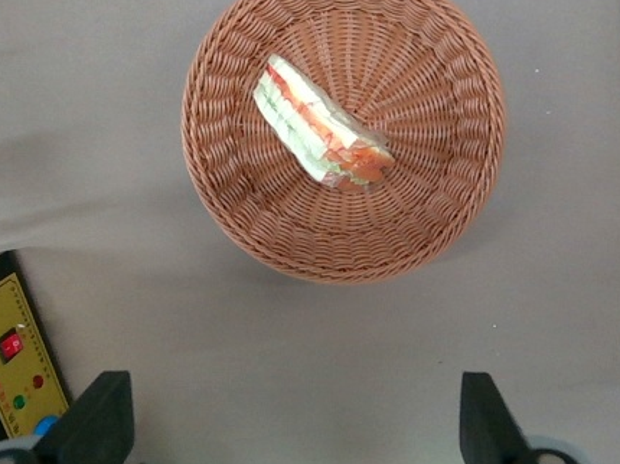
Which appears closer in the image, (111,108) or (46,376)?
(111,108)

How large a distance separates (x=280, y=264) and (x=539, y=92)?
0.991 feet

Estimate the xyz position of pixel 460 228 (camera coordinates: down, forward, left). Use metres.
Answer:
(-0.003, 0.515, -0.141)

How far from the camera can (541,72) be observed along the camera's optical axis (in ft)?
1.705

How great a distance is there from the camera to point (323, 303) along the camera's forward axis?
61.4 cm

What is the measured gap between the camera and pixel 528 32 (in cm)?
50.9

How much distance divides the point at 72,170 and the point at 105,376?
49.2 cm

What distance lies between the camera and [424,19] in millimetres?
480

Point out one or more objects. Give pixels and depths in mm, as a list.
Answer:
- basket (439,195): 542 mm
- sandwich (320,123): 445 mm

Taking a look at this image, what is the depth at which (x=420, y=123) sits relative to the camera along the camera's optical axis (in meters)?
0.530

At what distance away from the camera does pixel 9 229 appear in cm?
61.4

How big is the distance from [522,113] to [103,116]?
418mm

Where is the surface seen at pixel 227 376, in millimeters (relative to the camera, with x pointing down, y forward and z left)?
(164, 652, 93)

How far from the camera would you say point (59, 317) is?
0.643 m

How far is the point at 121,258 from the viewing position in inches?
24.23

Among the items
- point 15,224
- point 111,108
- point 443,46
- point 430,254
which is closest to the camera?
point 443,46

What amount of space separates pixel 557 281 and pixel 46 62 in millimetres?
567

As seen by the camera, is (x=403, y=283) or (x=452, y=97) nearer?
(x=452, y=97)
